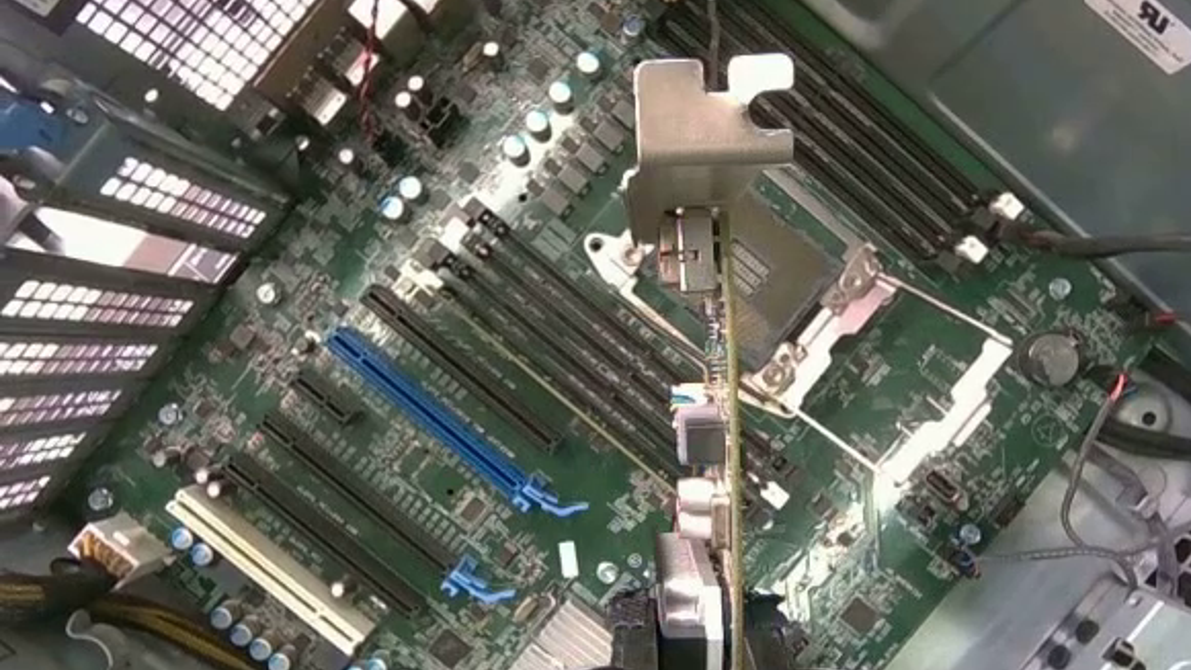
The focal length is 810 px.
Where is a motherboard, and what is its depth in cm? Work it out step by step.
Location: (402, 462)
Edges: (299, 155), (921, 621)
Span in the image = √((921 - 299)² + (621 - 155)²) = 777 px
Actual span ≈ 29.4 cm
Depth = focal length · actual span / span in the image = 810 · 29.4 / 777 = 30.6 cm
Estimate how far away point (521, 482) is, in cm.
30.0
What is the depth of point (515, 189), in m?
0.301
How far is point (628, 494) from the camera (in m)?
0.306
